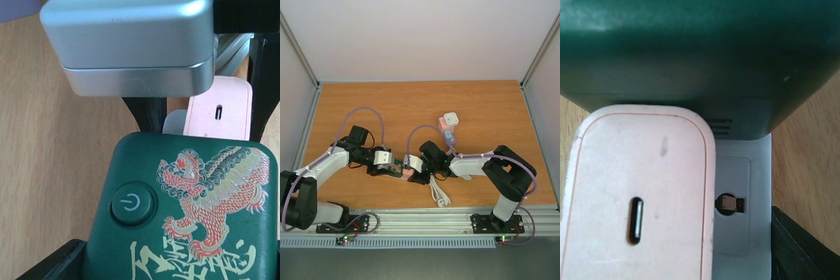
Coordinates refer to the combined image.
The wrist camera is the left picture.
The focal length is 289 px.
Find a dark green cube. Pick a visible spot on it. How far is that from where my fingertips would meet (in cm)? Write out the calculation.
Where the fingertips would meet: at (179, 256), depth ≈ 9.5 cm
Dark green cube: at (187, 230), depth ≈ 8.3 cm
Ahead = object depth - fingertip depth = 8.3 - 9.5 = -1.2 cm
Right of the fingertips ≈ 0.2 cm
Down from the fingertips ≈ -1.2 cm
Total distance = √(ahead² + right² + down²) = √((-1.2)² + 0.2² + (-1.2)²) = 1.7 cm
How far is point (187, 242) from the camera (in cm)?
8.1
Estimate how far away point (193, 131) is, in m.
0.12
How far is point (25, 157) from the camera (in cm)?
21.0
